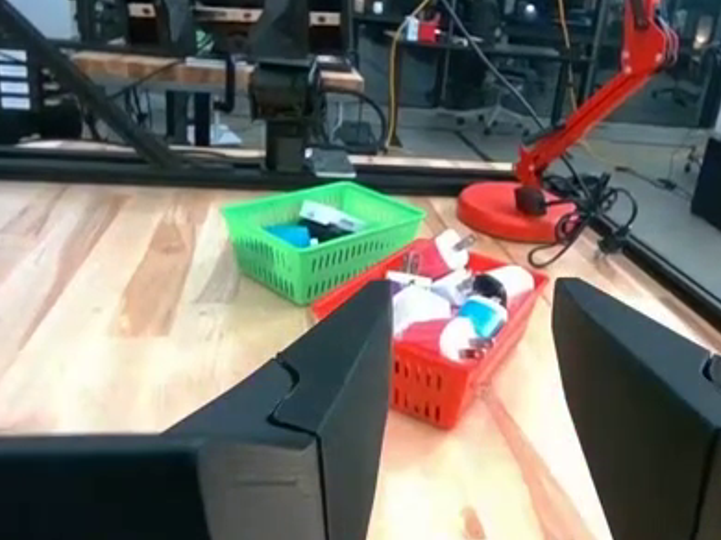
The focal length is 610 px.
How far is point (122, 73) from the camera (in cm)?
161.0
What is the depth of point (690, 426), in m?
0.062
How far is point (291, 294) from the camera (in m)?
0.485
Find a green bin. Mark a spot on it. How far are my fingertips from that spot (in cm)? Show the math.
Where the fingertips would meet: pixel (490, 316), depth: about 10.9 cm
Green bin: pixel (304, 272), depth: about 47.8 cm
Ahead = object depth - fingertip depth = 47.8 - 10.9 = 36.9 cm
Right of the fingertips: about -11.2 cm
Down from the fingertips: about 2.8 cm
Distance = sqrt(ahead^2 + right^2 + down^2) = sqrt(36.9^2 + (-11.2)^2 + 2.8^2) = 38.7 cm
